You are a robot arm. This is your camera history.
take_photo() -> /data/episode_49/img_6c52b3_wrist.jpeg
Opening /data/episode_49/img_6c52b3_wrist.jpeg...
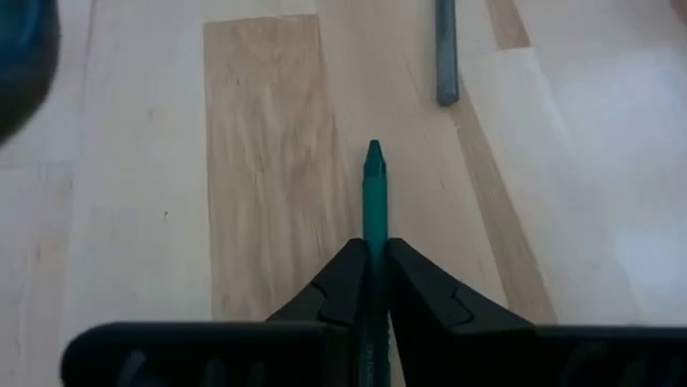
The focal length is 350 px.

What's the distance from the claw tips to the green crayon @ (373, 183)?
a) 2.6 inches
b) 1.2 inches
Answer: b
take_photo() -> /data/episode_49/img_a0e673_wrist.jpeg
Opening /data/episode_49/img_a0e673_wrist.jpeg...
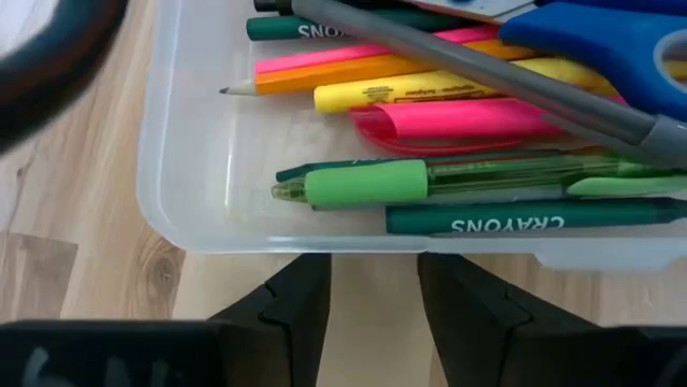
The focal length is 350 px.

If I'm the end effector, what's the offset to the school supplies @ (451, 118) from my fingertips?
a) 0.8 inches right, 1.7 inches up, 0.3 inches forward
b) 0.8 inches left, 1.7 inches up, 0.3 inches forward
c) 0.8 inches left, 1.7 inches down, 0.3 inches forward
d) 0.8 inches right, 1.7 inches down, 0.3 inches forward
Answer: a
